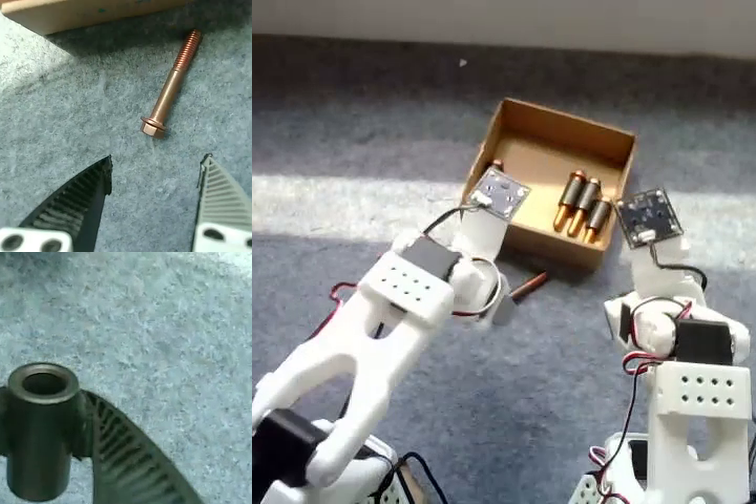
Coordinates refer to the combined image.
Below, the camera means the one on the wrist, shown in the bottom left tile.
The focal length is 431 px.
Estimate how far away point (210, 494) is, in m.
0.215
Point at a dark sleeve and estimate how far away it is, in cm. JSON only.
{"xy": [38, 435], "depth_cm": 10.8}
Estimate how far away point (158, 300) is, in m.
0.213
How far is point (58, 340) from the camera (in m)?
0.205
